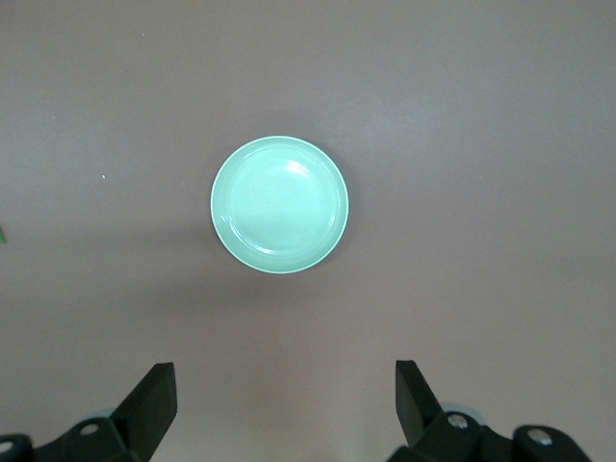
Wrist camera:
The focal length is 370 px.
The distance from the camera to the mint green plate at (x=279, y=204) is 22 inches.
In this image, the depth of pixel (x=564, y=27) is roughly 20 inches.
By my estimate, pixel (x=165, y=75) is 21 inches from the camera.
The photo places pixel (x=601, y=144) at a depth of 21 inches.
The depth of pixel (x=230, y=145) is 21 inches.
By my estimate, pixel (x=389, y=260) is 22 inches from the camera.
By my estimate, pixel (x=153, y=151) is 22 inches from the camera.
